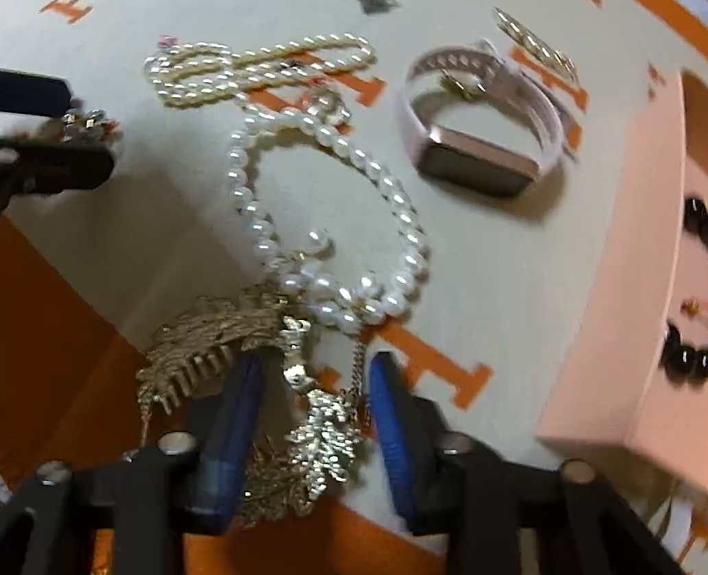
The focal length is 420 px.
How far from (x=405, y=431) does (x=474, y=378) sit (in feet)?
0.182

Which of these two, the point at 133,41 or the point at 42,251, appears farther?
the point at 133,41

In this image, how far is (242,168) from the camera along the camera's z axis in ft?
0.474

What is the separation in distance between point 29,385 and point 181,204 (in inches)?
3.58

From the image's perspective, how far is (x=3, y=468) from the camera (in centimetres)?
10.5

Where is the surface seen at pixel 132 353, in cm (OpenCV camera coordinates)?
(-7.3, 2.3, 12.5)

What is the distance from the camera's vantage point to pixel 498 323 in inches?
5.52

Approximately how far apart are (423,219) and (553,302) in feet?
0.191

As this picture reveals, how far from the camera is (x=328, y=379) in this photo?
0.427 ft

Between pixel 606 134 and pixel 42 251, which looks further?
pixel 606 134

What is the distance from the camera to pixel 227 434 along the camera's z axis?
0.270 ft

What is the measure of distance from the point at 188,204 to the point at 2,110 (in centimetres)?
9.6

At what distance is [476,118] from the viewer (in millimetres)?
161

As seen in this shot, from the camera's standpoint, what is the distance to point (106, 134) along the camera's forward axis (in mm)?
143

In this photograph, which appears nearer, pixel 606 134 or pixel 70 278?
pixel 70 278

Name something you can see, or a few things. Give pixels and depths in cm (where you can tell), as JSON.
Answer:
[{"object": "gold comb", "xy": [203, 342], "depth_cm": 12.4}, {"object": "peach tray", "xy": [620, 303], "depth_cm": 12.3}, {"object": "pearl bracelet", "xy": [332, 208]}, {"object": "dark bead bracelet", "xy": [706, 290]}]

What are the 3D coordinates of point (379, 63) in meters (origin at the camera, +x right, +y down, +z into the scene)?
(0.013, -0.097, 0.164)

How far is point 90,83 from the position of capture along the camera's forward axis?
0.149 meters
